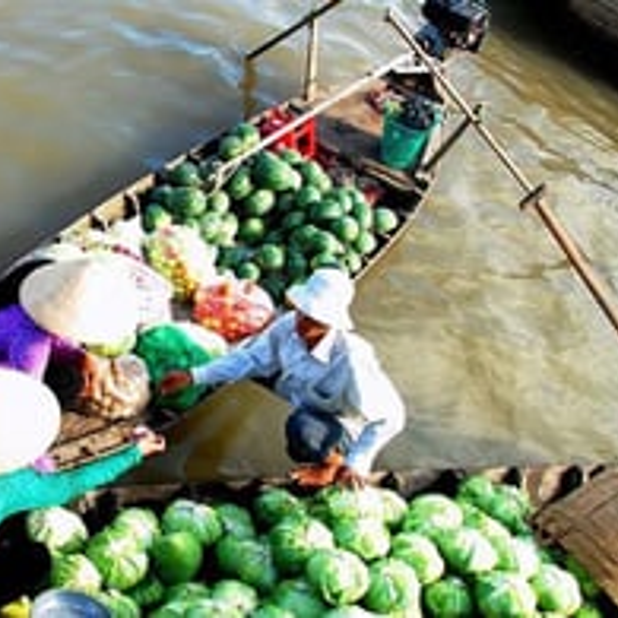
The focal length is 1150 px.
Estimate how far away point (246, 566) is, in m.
4.84
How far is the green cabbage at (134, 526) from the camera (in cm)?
493.4
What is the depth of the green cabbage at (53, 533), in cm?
477.7
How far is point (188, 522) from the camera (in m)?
4.98
